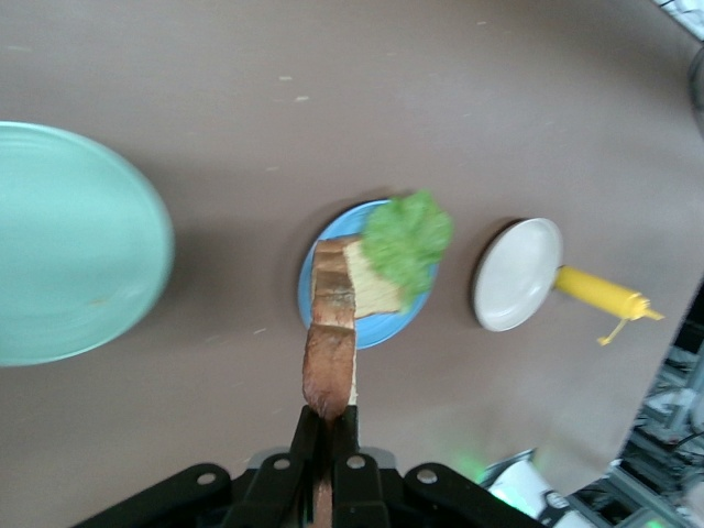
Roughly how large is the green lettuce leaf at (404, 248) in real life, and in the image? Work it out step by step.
True size ~ 12.1 cm
Edge pixels: (376, 270), (448, 215)
Apparent size = sqrt((448 - 376)**2 + (270 - 215)**2) = 91 px
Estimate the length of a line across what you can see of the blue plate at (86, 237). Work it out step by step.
True size ~ 18.9 cm
Edge pixels: (86, 139), (86, 350)
Apparent size = 350 - 139 = 211 px
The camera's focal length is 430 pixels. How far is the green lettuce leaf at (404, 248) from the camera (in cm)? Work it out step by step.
Distance = focal length * true size / apparent size = 430 * 12.1 / 91 = 57.2 cm
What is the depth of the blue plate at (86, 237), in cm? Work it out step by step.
Distance = focal length * true size / apparent size = 430 * 18.9 / 211 = 38.5 cm
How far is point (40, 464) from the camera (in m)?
0.422
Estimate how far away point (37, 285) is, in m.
0.360
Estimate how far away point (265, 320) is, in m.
0.501
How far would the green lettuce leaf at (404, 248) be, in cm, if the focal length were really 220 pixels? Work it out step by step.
Distance = focal length * true size / apparent size = 220 * 12.1 / 91 = 29.3 cm
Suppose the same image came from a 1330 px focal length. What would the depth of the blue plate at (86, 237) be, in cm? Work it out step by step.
Distance = focal length * true size / apparent size = 1330 * 18.9 / 211 = 119.1 cm
